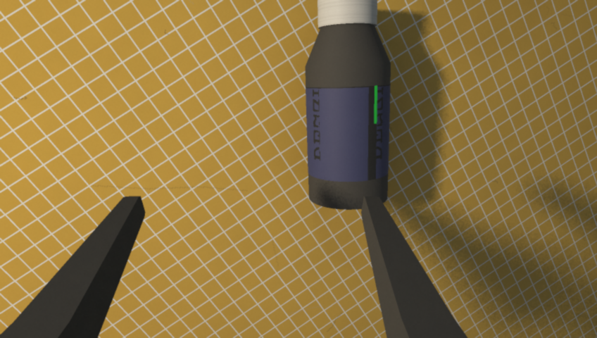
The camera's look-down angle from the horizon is 72°.
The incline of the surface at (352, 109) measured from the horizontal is 13°.
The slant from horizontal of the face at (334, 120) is 35°.
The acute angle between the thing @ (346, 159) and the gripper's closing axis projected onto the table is 87°.
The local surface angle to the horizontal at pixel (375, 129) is 20°.
